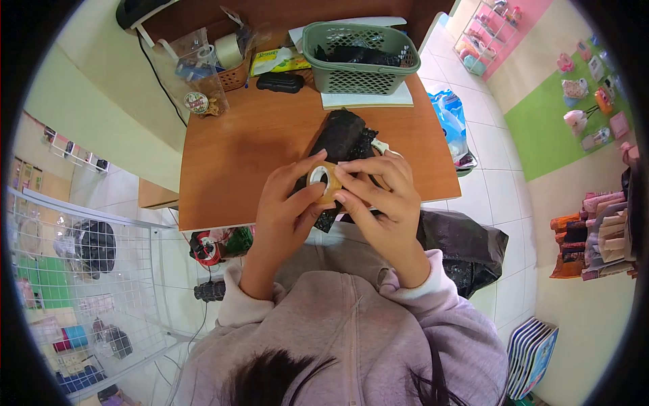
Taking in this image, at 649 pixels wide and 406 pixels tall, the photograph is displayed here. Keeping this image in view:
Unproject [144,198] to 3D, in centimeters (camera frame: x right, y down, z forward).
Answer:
(-76.0, -5.0, 62.3)

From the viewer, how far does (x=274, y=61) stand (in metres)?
0.40

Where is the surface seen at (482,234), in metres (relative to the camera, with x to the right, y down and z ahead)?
(0.834, 0.127, 0.870)

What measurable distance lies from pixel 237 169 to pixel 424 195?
364 mm

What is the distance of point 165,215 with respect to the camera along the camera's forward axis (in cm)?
102.9

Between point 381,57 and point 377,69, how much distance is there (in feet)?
0.36

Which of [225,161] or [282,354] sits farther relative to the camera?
[225,161]

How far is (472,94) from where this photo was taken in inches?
51.19

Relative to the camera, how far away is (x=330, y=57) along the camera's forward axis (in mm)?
378

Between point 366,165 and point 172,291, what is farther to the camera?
point 172,291

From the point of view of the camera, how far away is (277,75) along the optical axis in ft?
1.28

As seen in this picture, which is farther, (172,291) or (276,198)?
(172,291)

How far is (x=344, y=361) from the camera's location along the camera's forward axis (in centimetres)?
19.3

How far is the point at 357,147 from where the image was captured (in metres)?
0.37

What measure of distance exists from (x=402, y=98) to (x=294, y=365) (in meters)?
0.53

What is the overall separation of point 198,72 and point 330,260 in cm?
55.7

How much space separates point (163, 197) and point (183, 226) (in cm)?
46.0

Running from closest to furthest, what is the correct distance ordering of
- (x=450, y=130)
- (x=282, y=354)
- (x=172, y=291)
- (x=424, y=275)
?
(x=282, y=354) < (x=424, y=275) < (x=450, y=130) < (x=172, y=291)

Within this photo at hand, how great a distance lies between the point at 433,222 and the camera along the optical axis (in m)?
0.90

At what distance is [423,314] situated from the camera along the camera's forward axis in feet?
0.94

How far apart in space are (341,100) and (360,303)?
0.39 m

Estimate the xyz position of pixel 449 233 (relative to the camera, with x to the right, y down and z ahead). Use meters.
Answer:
(0.596, 0.115, 0.878)

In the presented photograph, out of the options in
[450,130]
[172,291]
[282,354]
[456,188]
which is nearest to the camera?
[282,354]
